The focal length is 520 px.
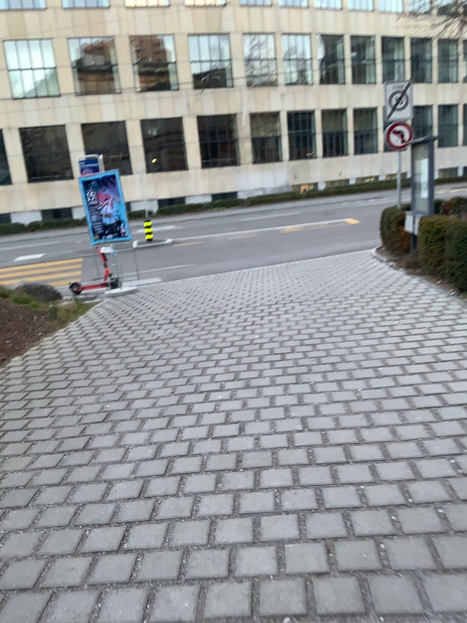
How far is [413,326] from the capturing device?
4969 millimetres

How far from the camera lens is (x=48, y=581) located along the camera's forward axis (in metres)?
2.11

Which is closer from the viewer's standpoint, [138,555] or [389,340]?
[138,555]

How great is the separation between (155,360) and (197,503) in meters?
2.51

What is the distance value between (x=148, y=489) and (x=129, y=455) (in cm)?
45

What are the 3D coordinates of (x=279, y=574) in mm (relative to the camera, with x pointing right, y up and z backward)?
(183, -1042, -2002)

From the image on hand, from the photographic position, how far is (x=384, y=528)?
2.20 m

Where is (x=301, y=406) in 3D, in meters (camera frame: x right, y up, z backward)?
(0.47, -0.70, -3.55)

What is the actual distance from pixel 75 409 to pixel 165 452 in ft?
3.96

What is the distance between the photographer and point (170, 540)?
227 centimetres

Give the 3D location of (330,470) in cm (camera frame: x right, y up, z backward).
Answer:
(51, -86, -269)

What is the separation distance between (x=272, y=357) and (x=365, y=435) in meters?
1.71

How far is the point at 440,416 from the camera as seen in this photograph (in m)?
3.12

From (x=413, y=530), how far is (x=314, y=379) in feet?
6.18

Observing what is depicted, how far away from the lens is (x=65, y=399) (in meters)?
4.23

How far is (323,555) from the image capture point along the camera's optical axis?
2078 mm

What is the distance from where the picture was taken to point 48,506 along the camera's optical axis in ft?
8.74

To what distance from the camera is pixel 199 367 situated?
4598 mm

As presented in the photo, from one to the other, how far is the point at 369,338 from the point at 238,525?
9.41ft
